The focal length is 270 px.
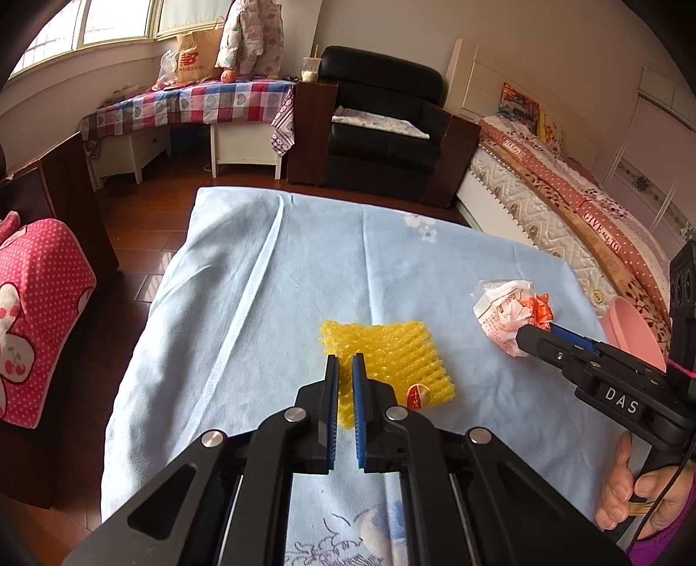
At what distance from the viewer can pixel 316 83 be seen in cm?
88.3

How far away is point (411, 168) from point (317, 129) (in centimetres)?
49.7

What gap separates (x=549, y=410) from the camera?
0.561 feet

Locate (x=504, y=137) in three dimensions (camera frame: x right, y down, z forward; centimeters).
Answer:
(80.0, -79.9, 100.8)

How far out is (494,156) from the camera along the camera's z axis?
1008 mm

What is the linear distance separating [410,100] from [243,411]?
179.4 centimetres

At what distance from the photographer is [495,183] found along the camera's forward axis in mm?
1033

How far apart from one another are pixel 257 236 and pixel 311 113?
107.0 centimetres

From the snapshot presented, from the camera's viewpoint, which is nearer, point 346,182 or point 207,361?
point 207,361

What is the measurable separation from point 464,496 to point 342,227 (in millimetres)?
245

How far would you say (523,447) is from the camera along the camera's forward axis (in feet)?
0.48

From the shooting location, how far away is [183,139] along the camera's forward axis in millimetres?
1368

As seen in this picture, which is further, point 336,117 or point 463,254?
point 336,117

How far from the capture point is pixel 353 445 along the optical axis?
5.53 inches

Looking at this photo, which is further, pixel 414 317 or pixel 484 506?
pixel 414 317

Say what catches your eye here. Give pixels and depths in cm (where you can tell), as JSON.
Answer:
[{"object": "light blue tablecloth", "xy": [260, 283], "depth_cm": 20.4}, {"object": "black armchair", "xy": [384, 150], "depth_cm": 111.6}, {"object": "bed", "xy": [565, 196], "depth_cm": 68.3}, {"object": "checked-cloth bench", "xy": [195, 104], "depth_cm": 87.3}, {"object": "bag", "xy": [504, 309], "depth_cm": 17.2}, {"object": "pink container", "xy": [630, 330]}]

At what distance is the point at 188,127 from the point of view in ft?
4.32

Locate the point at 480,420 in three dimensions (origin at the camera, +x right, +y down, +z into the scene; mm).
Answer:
(97, 90, 162)
